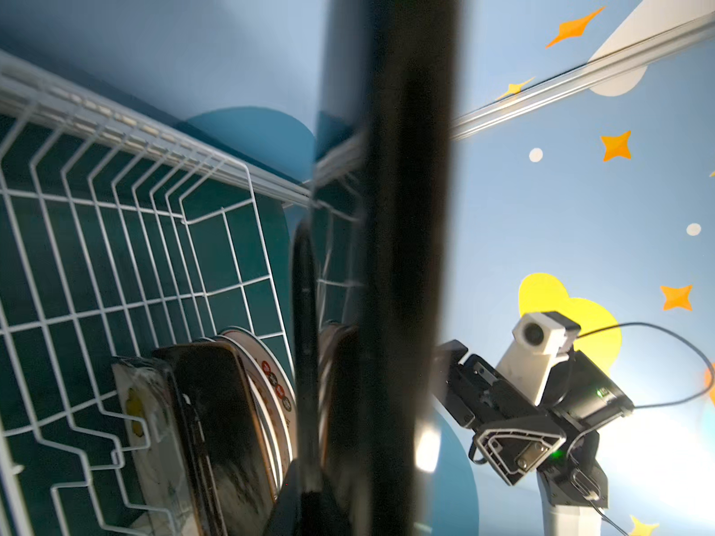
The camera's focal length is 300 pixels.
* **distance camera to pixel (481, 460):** 0.086 m
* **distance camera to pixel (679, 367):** 0.664 m
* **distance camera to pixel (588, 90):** 0.689 m
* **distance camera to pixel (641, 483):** 0.679 m
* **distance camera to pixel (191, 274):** 0.437 m
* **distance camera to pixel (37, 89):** 0.212 m
